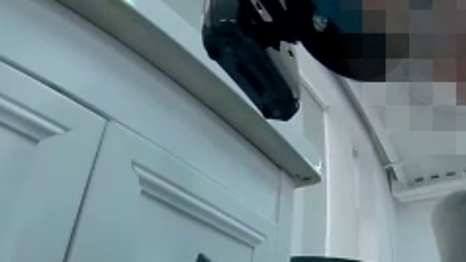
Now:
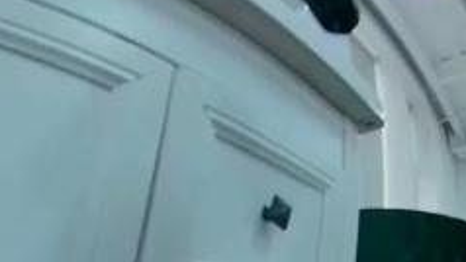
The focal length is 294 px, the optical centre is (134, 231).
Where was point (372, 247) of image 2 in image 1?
out of view
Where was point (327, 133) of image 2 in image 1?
[262, 188]
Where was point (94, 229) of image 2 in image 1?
out of view
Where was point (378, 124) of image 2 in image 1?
[316, 178]
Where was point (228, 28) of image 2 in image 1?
[169, 82]
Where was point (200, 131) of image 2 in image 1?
[126, 188]
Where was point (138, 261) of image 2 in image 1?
out of view
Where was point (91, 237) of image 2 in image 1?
out of view
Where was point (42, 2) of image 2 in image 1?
out of view
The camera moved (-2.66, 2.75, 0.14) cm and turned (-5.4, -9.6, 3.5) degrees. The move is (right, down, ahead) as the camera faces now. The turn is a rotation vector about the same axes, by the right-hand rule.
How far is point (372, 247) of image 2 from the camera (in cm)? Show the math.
Same point in image 1: out of view, so can't triangulate
Depth: about 58.4 cm
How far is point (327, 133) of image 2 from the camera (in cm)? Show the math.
Same point in image 1: (262, 188)
Lens distortion: too large to triangulate
Depth: about 36.3 cm
